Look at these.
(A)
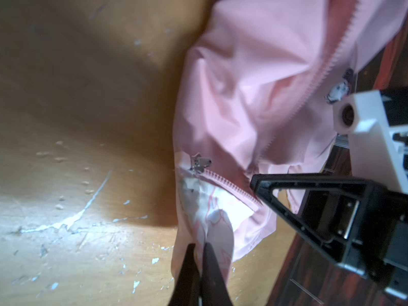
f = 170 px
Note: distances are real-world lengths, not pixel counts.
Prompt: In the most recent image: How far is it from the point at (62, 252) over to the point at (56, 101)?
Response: About 9.3 cm.

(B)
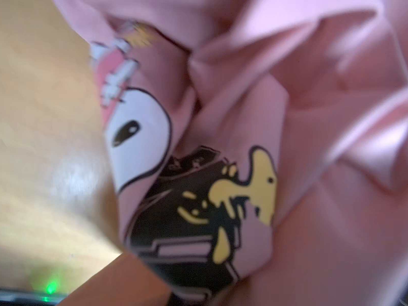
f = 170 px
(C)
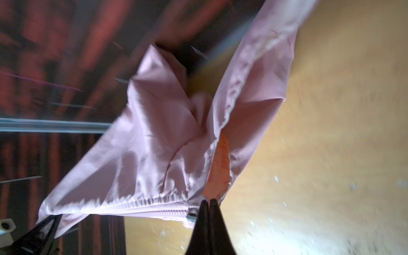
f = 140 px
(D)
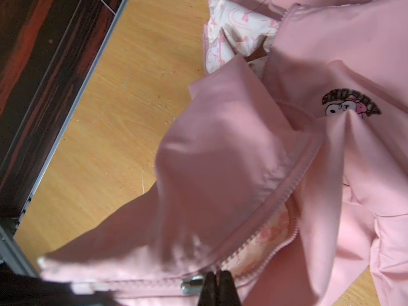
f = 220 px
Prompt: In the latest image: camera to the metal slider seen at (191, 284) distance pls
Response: About 8.6 cm.

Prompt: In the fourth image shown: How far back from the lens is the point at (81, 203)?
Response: About 44.1 cm.

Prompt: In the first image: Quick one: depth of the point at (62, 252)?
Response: About 11.2 cm.

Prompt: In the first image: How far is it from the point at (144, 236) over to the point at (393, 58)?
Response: About 59.6 cm.

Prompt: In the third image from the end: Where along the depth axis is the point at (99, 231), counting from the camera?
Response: About 22.0 cm.

